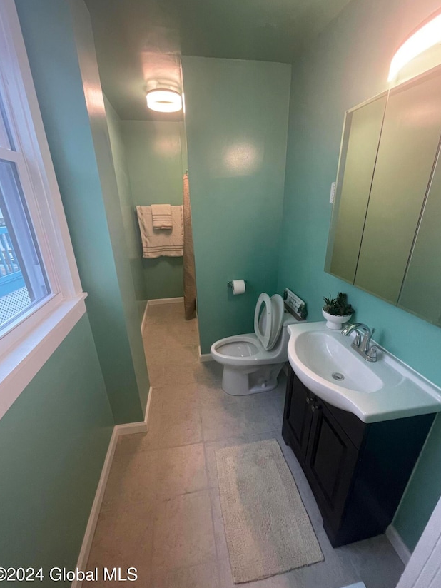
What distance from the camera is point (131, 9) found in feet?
3.93

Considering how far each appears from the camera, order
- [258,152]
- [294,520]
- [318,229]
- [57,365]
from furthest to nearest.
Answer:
[258,152] > [318,229] > [294,520] > [57,365]

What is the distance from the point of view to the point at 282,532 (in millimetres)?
1124

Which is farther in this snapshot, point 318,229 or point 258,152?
point 258,152

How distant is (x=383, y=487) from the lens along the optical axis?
0.95m

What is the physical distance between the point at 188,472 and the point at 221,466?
207 millimetres

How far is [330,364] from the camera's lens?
119 centimetres

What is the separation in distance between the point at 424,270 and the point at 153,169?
10.5ft

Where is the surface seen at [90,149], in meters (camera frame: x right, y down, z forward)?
(-0.60, -0.67, 1.10)

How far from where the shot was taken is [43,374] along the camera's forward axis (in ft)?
2.82

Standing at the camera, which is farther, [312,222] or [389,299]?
[312,222]

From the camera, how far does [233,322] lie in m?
2.36

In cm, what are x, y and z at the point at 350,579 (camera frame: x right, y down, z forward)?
(56, 123, 98)

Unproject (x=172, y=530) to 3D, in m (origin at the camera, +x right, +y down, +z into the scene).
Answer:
(-0.24, 1.19, 1.15)

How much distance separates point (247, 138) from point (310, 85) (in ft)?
1.65

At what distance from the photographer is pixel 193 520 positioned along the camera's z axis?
1.18 metres

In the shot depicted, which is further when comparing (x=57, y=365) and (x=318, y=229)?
(x=318, y=229)

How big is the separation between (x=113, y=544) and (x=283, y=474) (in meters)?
0.94

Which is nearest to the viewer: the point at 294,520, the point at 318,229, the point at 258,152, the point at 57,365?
the point at 57,365

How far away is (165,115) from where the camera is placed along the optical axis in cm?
275

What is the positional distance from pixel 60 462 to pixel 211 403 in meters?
1.16

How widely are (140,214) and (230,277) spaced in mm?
1824

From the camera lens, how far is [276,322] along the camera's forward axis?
5.83 ft
